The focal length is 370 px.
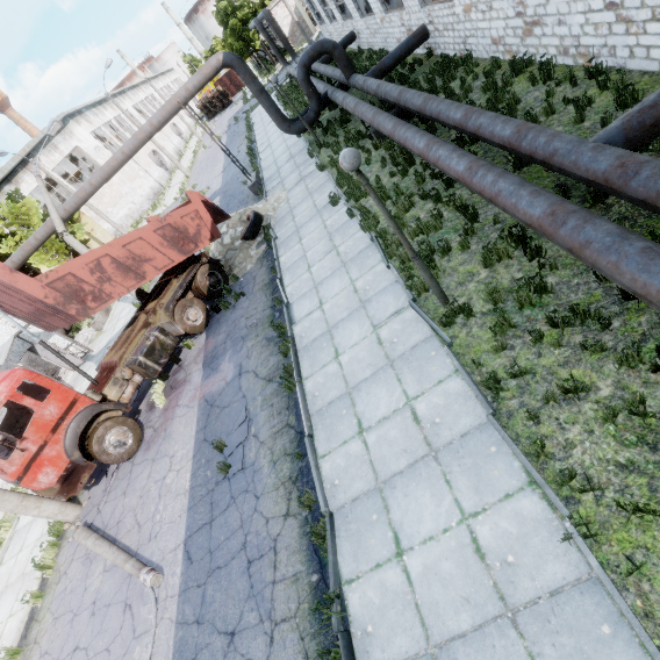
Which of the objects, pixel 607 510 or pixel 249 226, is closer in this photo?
pixel 607 510

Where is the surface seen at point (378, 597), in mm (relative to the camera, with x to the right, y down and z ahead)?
(635, 3483, 4917)

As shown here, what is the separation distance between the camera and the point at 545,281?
5667 mm

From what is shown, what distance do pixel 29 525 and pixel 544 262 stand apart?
54.4 feet

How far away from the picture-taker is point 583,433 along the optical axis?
4509mm

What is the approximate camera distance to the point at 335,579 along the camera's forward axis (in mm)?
5296

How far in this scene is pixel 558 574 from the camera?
3.95 m

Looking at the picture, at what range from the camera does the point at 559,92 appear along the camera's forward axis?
28.7 ft

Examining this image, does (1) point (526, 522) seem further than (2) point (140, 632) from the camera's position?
No

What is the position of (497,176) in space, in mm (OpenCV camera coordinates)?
(2906, -2666, 6259)

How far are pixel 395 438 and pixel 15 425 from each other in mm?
11507

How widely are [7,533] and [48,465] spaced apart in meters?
6.49

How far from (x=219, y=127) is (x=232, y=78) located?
59.4ft

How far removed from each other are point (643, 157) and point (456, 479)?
4969mm

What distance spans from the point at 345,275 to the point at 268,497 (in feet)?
18.1

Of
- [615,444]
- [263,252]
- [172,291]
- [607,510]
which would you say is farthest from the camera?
[263,252]

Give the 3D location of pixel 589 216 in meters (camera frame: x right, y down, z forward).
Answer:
(3.39, -1.48, 4.69)

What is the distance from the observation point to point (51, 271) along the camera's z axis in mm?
9754

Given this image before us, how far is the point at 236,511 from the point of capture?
733cm

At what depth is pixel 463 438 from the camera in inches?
213

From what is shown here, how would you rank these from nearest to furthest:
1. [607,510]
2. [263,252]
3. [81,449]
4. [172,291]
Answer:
1. [607,510]
2. [81,449]
3. [172,291]
4. [263,252]

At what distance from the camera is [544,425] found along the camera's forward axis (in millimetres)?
4832
